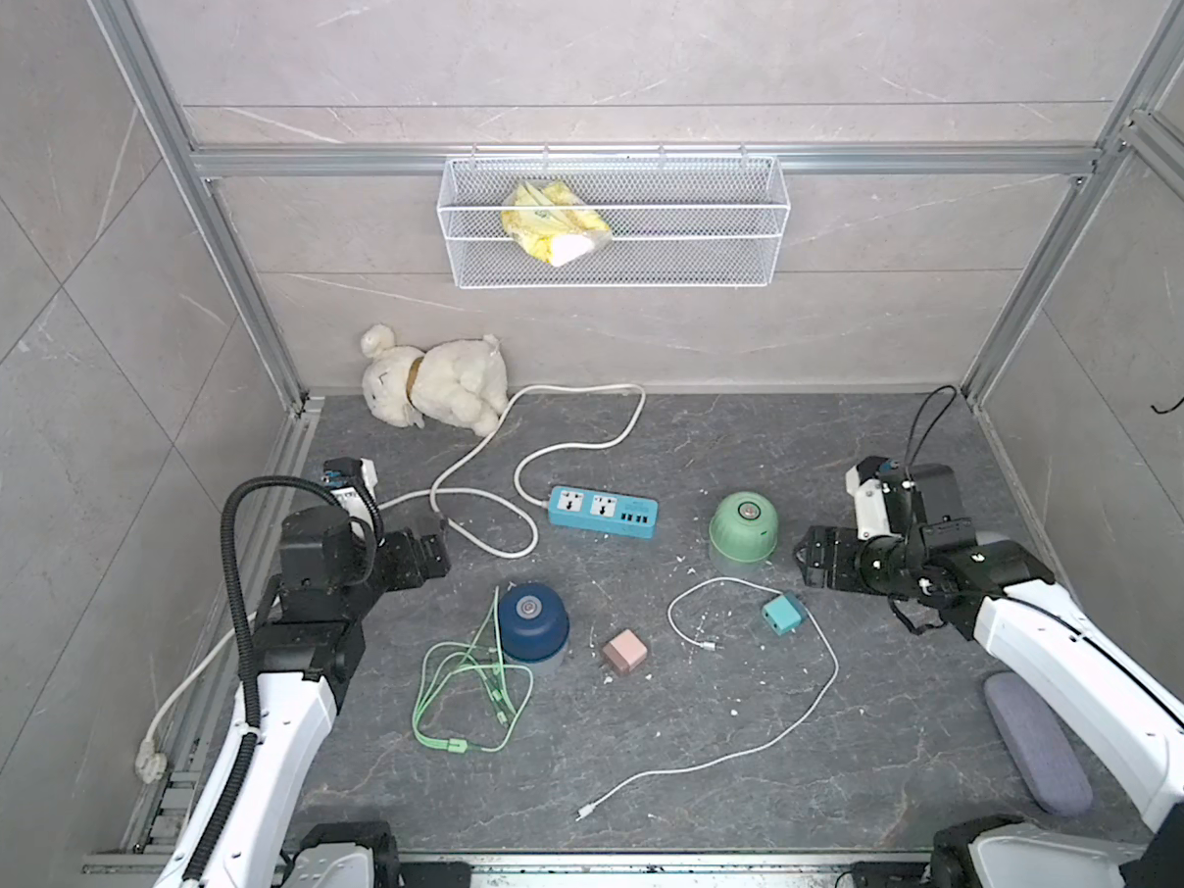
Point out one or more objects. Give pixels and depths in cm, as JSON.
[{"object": "thin white USB cable", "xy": [821, 633], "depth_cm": 94.5}, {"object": "cream plush toy", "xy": [469, 375], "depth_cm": 111.2}, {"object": "yellow crumpled bag", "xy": [552, 221], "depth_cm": 86.5}, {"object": "white wire mesh basket", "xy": [714, 213], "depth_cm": 92.9}]
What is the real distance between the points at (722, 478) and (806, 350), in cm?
28.2
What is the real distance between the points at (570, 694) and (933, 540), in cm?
47.8
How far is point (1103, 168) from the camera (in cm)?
93.5
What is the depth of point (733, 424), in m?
1.191
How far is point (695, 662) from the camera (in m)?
0.927
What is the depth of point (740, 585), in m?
0.991
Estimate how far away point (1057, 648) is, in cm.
51.2
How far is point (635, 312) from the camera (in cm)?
115.3
